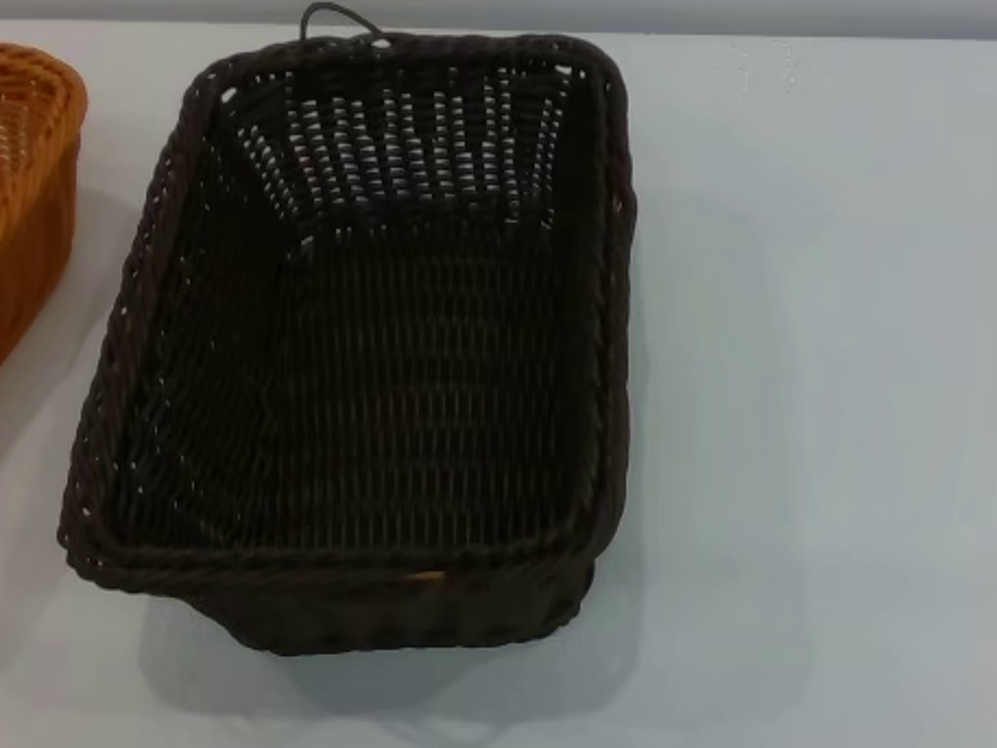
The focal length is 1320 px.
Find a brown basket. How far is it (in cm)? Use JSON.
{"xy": [354, 435], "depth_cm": 58.2}
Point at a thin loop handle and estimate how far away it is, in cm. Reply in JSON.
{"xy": [321, 5], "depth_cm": 76.3}
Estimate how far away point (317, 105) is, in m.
0.62
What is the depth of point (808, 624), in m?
0.53
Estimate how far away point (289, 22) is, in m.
0.78
